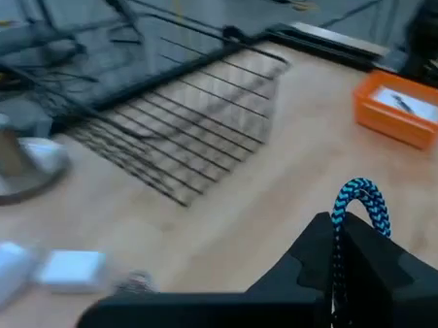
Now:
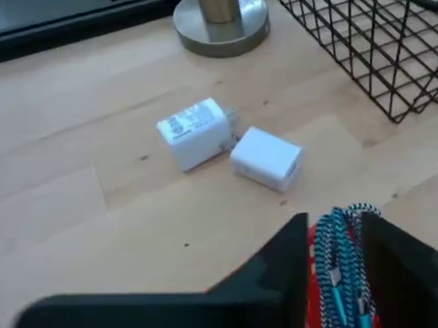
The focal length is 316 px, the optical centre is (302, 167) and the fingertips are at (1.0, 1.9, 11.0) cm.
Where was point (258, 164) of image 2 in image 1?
[64, 278]
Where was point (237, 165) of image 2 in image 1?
[48, 287]
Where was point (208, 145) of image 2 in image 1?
[11, 281]
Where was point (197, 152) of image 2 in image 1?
[2, 292]
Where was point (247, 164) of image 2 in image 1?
[55, 282]
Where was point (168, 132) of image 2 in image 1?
out of view
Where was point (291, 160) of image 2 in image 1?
[93, 264]
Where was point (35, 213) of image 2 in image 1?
out of view
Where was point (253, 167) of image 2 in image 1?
[61, 282]
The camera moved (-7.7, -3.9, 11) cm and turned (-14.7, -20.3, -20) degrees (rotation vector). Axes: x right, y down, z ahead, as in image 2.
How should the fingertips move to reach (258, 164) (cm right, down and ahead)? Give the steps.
Match in image 1: (64, 278)
Lens distortion: too large to triangulate
Depth ≈ 22.9 cm
Right of the camera = (x - centre x) × depth / focal length = (258 - 302) × 22.9 / 316 = -3.2 cm
Down from the camera = (y - centre y) × depth / focal length = (164 - 167) × 22.9 / 316 = -0.2 cm
Offset = (right, down, depth) - fingertips = (-3.2, -0.2, 22.9) - (1.0, 1.9, 11.0) = (-4.2, -2.1, 11.9) cm
Between the fingers? no
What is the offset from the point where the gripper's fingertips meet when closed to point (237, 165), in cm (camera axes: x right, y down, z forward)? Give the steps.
Match in image 1: (48, 287)
Lens distortion: too large to triangulate
Depth ≈ 23.7 cm
Right of the camera = (x - centre x) × depth / focal length = (237 - 302) × 23.7 / 316 = -4.9 cm
Down from the camera = (y - centre y) × depth / focal length = (165 - 167) × 23.7 / 316 = -0.1 cm
Offset = (right, down, depth) - fingertips = (-4.9, -0.1, 23.7) - (1.0, 1.9, 11.0) = (-5.9, -2.0, 12.7) cm
Between the fingers? no
